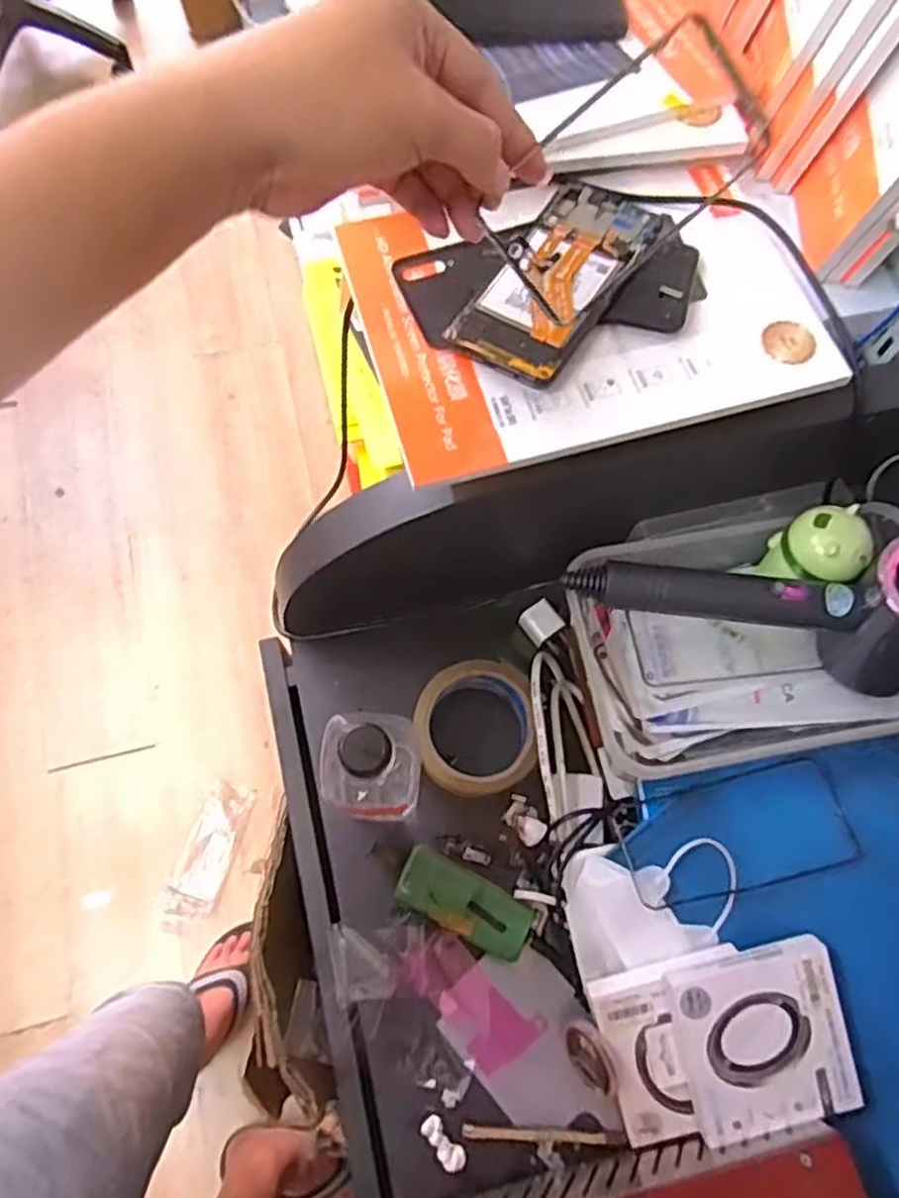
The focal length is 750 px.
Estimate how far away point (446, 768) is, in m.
0.552
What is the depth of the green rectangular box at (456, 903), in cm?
54.2
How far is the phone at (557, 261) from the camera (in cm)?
45.5
